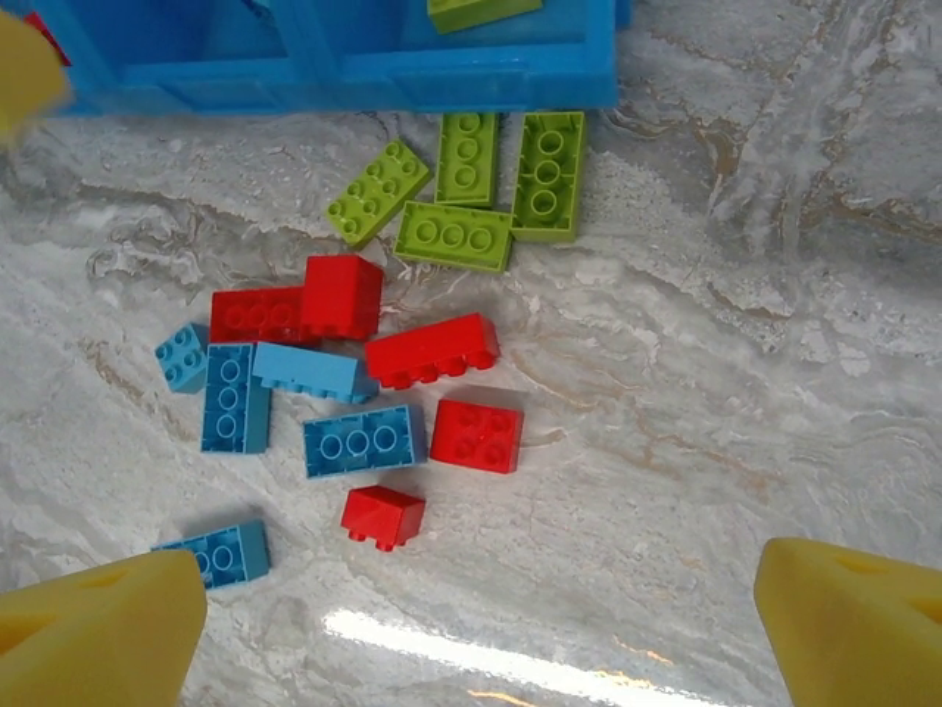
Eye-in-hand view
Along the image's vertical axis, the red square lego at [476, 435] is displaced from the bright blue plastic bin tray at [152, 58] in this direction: down.
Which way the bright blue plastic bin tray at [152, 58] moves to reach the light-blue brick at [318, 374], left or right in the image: right.
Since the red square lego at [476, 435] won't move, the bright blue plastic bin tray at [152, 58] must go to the right in the image to meet it.
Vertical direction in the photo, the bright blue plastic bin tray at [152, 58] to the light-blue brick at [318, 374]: down.
